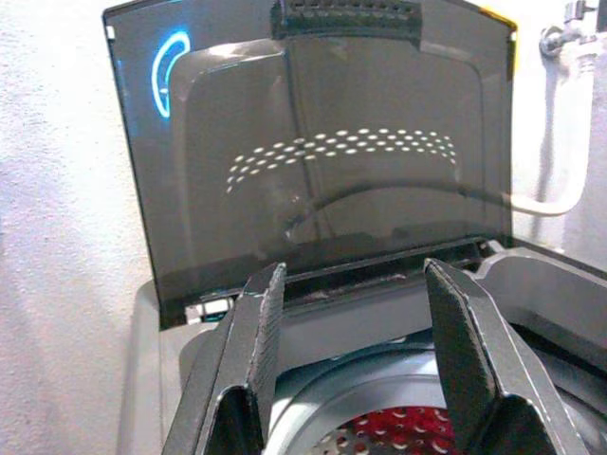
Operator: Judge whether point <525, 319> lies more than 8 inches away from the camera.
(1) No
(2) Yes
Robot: (2) Yes
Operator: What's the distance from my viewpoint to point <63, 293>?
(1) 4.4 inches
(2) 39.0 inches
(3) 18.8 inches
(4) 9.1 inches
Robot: (3) 18.8 inches
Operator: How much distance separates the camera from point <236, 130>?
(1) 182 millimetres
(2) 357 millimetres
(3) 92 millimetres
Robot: (2) 357 millimetres
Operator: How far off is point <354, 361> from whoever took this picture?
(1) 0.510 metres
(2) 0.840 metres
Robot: (1) 0.510 metres
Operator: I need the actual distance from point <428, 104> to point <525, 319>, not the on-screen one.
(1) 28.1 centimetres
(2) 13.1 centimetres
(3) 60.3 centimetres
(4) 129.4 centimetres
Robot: (1) 28.1 centimetres
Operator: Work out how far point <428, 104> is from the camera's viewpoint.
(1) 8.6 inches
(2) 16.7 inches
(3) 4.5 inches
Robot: (2) 16.7 inches
